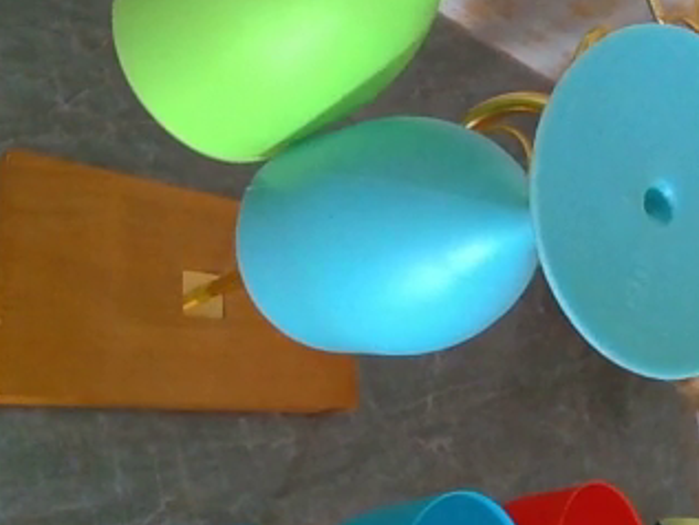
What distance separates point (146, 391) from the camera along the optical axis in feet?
1.484

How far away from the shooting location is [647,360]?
7.01 inches

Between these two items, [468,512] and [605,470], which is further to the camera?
[605,470]

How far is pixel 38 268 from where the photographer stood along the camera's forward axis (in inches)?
17.09

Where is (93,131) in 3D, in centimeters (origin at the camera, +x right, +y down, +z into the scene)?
(-13.8, -7.2, 49.6)

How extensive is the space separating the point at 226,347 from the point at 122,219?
8.7cm

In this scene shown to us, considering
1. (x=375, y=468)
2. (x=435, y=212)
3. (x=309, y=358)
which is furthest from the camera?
(x=375, y=468)

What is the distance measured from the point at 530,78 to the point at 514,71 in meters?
0.026

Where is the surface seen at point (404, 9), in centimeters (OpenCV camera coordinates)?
(1.7, -7.6, 26.0)

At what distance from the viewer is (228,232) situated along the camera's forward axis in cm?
50.9

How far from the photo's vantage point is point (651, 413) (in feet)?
2.649

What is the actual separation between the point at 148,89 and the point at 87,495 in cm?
22.9

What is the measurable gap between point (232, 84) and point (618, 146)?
0.457 ft

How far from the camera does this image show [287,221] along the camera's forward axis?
0.840ft

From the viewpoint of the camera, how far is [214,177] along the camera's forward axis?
1.779ft

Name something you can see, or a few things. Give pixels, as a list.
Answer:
- wine glass rack (109, 301)
- blue wine glass (384, 265)
- green wine glass (296, 1)

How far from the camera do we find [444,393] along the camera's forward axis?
0.624m

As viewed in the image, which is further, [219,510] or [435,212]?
[219,510]
